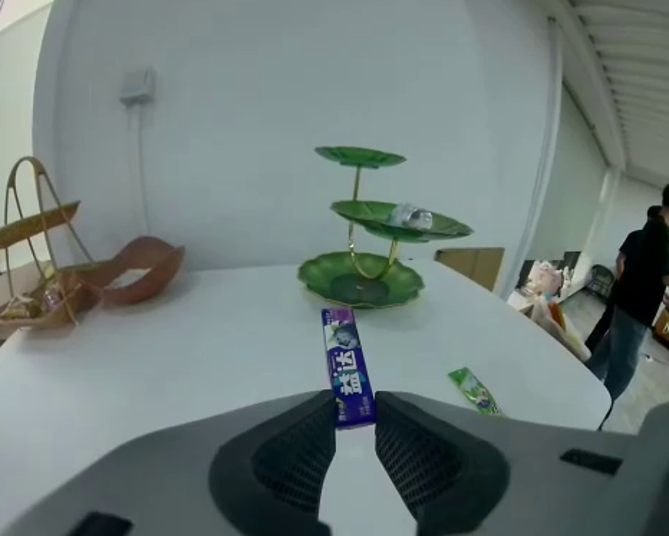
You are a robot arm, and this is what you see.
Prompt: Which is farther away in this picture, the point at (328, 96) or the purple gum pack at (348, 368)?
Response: The farther one is the point at (328, 96).

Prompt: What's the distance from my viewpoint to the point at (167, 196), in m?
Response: 0.51 m, roughly.

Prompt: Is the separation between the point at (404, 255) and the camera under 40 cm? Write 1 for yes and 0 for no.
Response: 0

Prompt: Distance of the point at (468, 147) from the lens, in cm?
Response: 77 cm.

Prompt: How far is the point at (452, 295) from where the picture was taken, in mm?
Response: Somewhere near 461 mm.

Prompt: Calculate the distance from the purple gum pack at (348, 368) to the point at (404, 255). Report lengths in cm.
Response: approx 82 cm

